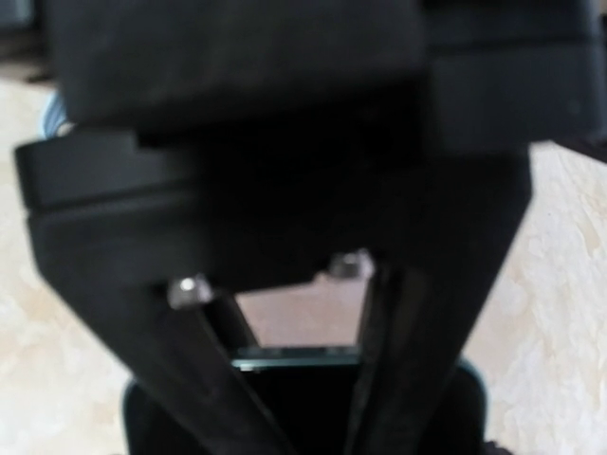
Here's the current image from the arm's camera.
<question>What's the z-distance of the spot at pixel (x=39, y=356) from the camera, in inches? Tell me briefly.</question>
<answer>About 6.9 in from the camera.</answer>
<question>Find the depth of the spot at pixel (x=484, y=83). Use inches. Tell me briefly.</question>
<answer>Around 1.5 in.</answer>
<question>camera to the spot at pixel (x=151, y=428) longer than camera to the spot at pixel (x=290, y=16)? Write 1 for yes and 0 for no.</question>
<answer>1</answer>
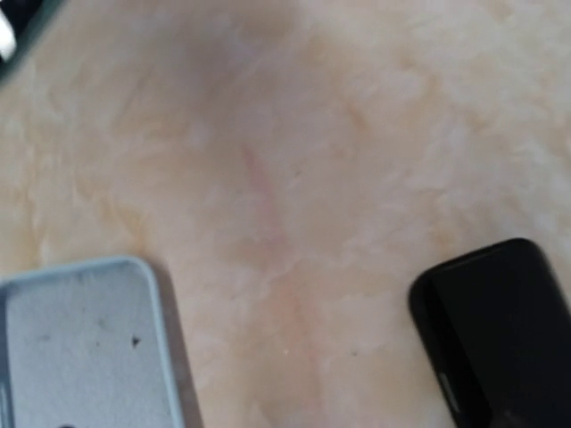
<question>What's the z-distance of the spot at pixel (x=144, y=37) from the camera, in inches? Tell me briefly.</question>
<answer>About 9.9 in from the camera.</answer>
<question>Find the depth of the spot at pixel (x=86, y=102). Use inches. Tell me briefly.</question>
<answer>Around 9.0 in.</answer>
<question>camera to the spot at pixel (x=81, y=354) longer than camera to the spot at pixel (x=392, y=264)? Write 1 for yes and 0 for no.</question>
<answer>0</answer>
